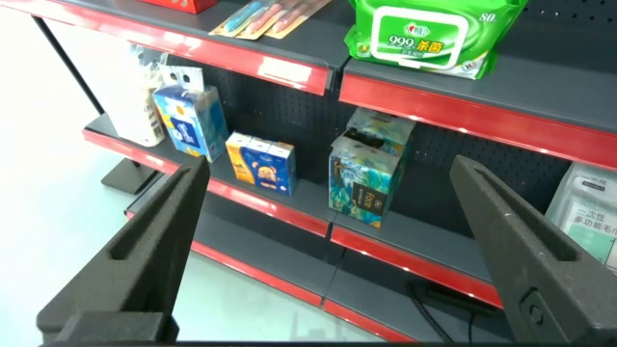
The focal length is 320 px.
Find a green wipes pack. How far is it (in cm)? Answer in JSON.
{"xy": [431, 35], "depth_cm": 39.1}
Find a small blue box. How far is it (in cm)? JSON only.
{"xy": [189, 107], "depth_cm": 73.8}
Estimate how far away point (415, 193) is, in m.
0.789
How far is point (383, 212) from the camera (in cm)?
67.3
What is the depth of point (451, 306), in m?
0.961
